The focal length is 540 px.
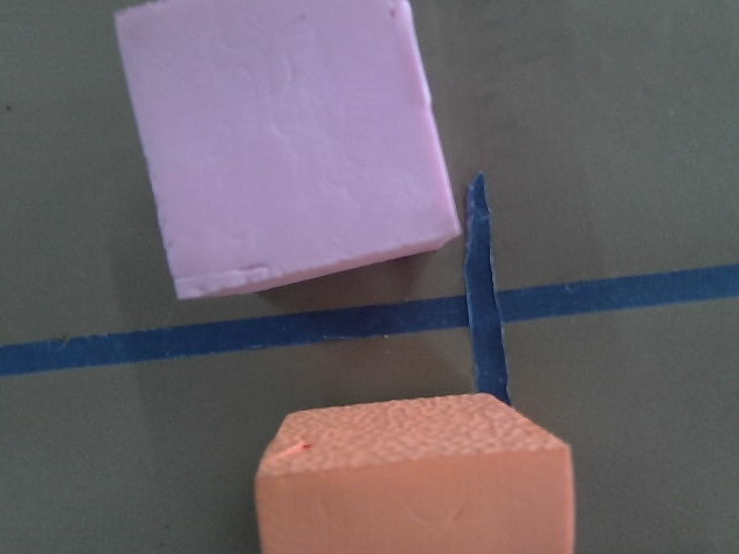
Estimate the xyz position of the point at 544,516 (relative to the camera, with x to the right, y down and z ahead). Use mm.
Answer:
(32, 44, 100)

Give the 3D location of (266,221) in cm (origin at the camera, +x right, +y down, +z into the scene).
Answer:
(-2.0, -1.1, 10.7)

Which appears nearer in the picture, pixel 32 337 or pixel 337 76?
pixel 337 76

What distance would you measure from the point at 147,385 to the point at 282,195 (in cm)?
9.0

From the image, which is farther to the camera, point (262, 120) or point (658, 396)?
point (658, 396)

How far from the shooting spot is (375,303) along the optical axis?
0.533 feet

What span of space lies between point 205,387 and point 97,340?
0.036 meters

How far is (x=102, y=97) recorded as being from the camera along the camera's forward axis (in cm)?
16.7

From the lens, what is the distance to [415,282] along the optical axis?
0.162 metres

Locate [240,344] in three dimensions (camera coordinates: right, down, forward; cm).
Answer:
(-3.9, 2.0, 16.4)

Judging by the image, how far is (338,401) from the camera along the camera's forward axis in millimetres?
163

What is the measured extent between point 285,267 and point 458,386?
0.078 m

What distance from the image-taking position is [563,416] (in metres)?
0.160

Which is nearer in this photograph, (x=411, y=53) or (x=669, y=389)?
(x=411, y=53)

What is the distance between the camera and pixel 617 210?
16.1 centimetres

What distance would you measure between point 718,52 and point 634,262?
0.068 metres

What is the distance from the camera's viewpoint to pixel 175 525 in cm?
16.4

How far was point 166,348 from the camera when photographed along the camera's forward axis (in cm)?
16.4

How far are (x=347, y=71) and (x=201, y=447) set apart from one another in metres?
0.117

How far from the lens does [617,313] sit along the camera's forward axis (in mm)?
161
